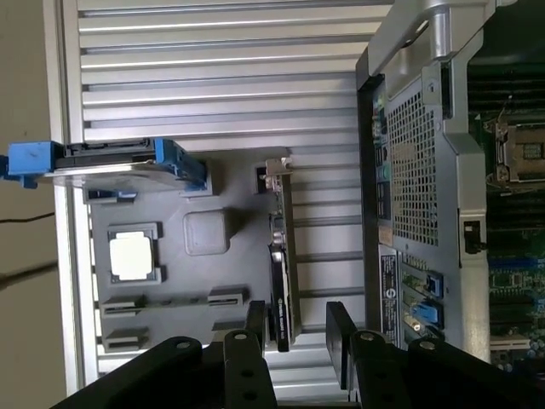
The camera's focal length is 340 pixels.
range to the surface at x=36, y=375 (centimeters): 123.5
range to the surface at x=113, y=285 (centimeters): 34.9
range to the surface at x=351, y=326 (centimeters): 13.0
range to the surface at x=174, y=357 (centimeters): 9.6
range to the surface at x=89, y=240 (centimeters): 36.4
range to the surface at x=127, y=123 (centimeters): 36.4
